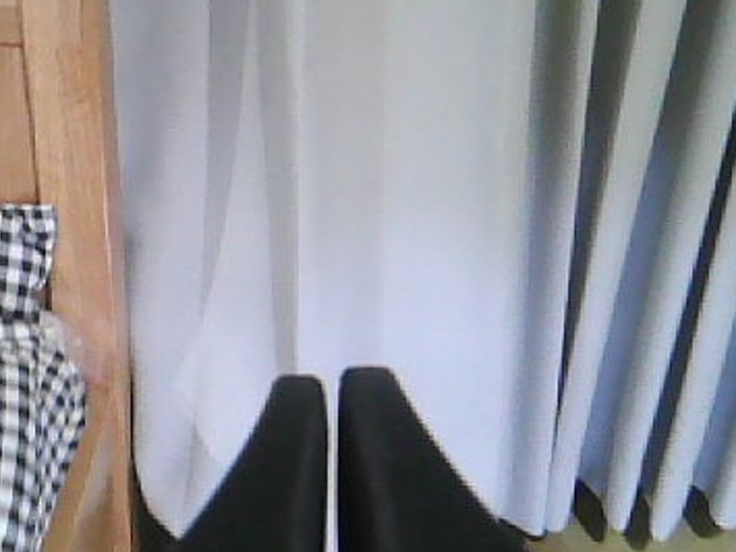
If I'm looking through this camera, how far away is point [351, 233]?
101.0 cm
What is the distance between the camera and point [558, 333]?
122.3 cm
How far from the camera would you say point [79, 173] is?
88.2 cm
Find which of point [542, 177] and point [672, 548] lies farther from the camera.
point [672, 548]
